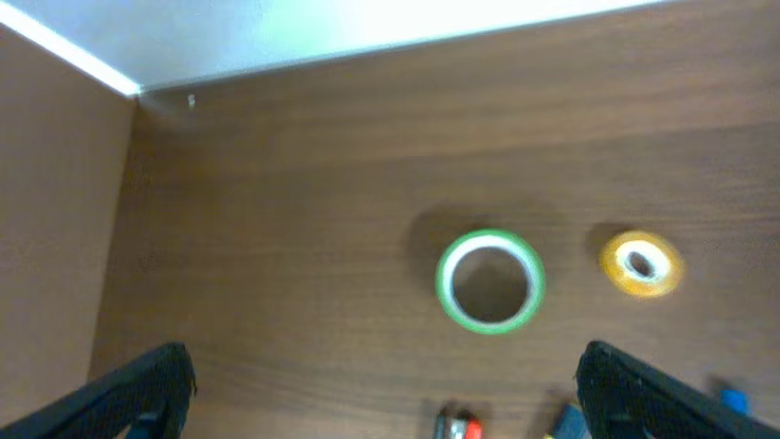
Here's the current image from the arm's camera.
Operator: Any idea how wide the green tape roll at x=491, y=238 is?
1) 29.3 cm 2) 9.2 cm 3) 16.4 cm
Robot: 2
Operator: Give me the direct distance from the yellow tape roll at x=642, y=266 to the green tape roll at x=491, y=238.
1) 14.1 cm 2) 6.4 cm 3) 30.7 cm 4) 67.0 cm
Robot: 1
